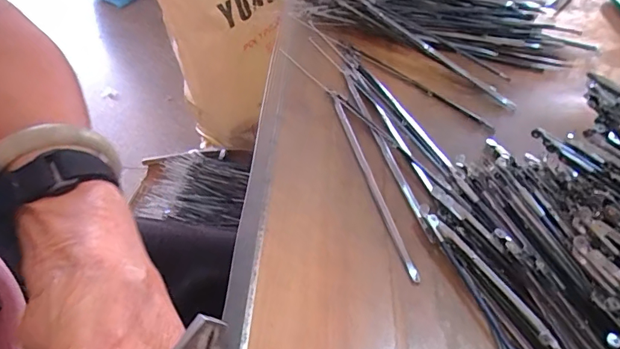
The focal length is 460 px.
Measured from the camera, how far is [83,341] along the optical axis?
0.535 ft

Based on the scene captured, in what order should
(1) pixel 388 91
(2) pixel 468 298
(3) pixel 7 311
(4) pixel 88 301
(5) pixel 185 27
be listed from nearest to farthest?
(4) pixel 88 301
(2) pixel 468 298
(3) pixel 7 311
(1) pixel 388 91
(5) pixel 185 27

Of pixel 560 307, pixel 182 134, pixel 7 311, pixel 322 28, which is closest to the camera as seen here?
pixel 560 307

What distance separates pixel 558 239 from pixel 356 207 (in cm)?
12.3

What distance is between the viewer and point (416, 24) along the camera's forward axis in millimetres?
428

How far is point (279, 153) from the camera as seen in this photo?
0.351m

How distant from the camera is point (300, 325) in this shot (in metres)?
0.260

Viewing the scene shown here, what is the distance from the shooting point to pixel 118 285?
7.13 inches

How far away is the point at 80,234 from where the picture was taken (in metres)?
0.201

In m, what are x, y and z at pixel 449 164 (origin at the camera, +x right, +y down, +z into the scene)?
(0.099, -0.007, 0.324)

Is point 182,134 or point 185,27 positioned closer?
point 185,27

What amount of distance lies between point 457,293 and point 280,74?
0.807ft

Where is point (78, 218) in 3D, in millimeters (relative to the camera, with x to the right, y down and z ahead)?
(-106, 20, 209)

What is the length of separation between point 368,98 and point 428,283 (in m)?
0.168

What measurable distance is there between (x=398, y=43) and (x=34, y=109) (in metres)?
0.308

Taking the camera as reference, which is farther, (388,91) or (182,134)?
(182,134)

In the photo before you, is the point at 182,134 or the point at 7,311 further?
the point at 182,134

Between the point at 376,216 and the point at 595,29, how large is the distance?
0.334m

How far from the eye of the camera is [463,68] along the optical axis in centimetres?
40.3

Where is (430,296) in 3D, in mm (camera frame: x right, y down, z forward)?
(71, 72, 269)

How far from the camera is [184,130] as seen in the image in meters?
1.375

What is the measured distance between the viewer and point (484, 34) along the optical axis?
427 mm

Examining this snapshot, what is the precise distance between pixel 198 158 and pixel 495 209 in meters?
0.852
